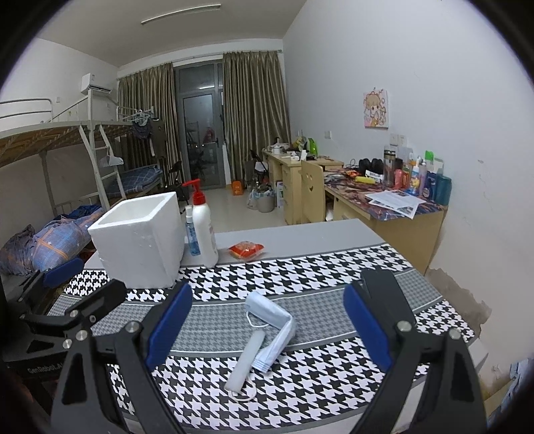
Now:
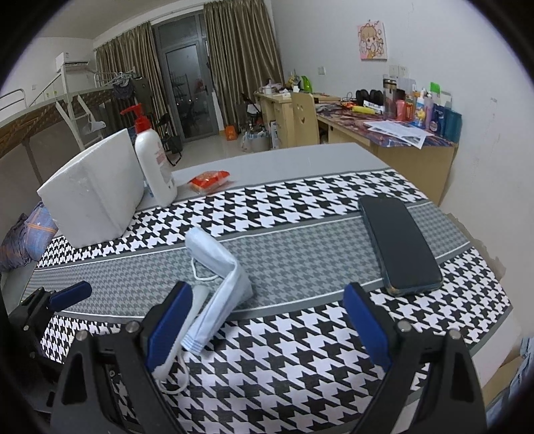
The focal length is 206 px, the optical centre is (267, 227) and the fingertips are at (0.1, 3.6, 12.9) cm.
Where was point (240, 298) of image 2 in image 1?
[290, 338]
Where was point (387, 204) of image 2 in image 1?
[381, 274]
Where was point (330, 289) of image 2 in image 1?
[343, 332]
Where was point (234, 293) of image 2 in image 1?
[289, 335]
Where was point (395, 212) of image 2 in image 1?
[386, 279]
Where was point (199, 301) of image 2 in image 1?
[260, 340]
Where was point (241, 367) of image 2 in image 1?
[291, 379]
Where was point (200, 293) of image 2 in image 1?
[259, 335]
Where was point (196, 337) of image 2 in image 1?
[265, 361]
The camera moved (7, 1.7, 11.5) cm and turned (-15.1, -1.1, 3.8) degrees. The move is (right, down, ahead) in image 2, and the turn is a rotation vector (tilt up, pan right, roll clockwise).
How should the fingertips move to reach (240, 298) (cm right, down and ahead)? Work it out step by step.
Same point in image 1: (290, 338)
Lens distortion: too large to triangulate
Depth ~ 17.1 cm
Right of the camera ~ -2.4 cm
Down from the camera ~ 6.2 cm
Offset = (right, down, depth) - fingertips = (-2.4, 6.2, 17.1) - (0.1, 3.6, 12.9) = (-2.5, 2.6, 4.2) cm
Between the fingers? no
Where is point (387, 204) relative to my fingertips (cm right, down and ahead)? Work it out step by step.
Same point in image 1: (381, 274)
Lens distortion: too large to triangulate
Depth ~ 25.9 cm
Right of the camera ~ 17.4 cm
Down from the camera ~ -3.3 cm
Offset = (right, down, depth) - fingertips = (17.4, -3.3, 25.9) - (0.1, 3.6, 12.9) = (17.3, -6.9, 13.0) cm
Between the fingers? no
